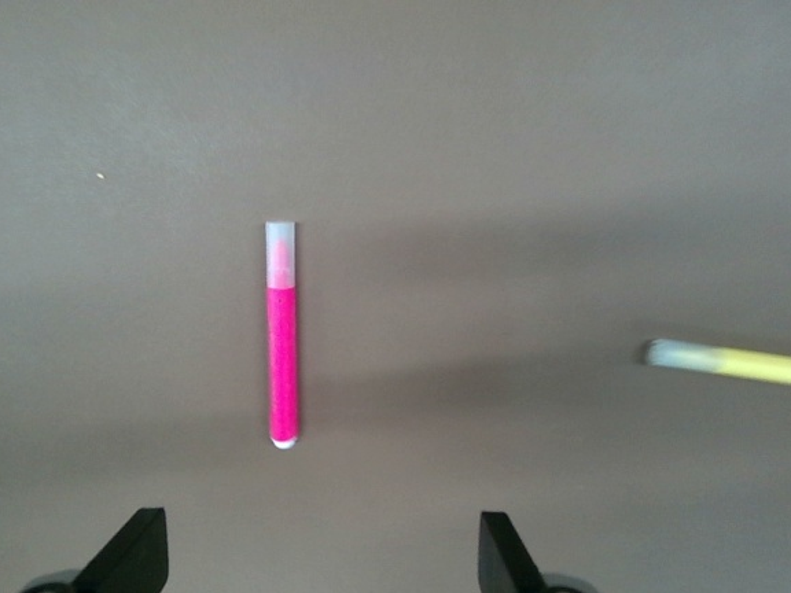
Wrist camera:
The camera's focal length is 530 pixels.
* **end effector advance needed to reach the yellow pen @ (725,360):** 14.4 centimeters
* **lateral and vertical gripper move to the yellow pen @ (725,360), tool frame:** Right: 22.2 centimeters, then up: 2.6 centimeters
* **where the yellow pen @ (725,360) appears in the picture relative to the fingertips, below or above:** Above
